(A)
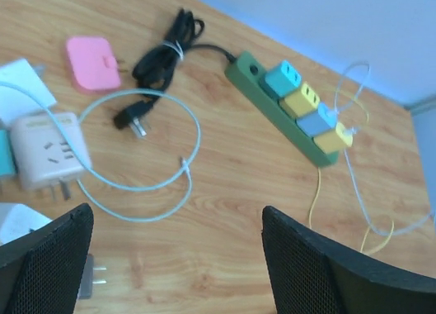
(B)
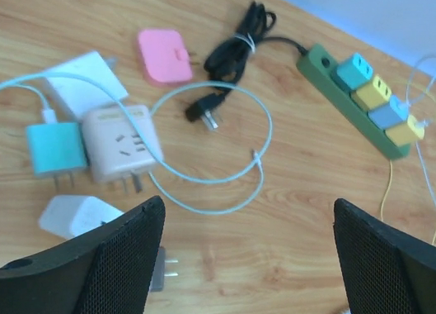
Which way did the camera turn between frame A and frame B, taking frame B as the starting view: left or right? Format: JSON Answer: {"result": "right"}
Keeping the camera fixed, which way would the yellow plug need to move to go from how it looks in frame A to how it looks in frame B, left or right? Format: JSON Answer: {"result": "right"}
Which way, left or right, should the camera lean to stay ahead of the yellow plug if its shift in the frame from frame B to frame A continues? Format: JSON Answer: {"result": "left"}
